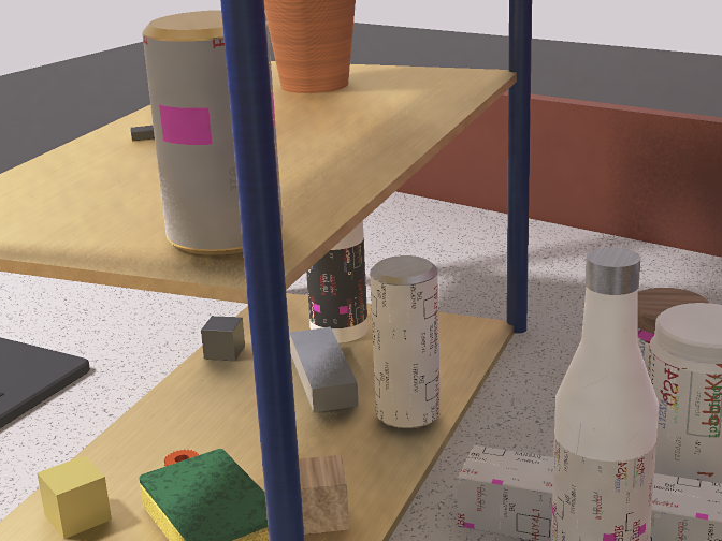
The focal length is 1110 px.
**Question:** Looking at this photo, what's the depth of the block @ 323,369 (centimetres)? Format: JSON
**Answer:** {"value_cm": 95.1}

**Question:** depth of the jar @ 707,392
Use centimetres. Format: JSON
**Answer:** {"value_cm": 75.9}

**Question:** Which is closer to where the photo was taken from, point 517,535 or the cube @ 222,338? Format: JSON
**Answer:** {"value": "point 517,535"}

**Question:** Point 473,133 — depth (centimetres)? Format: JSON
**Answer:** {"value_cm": 137.6}

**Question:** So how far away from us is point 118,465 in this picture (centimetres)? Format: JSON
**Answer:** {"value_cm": 86.5}

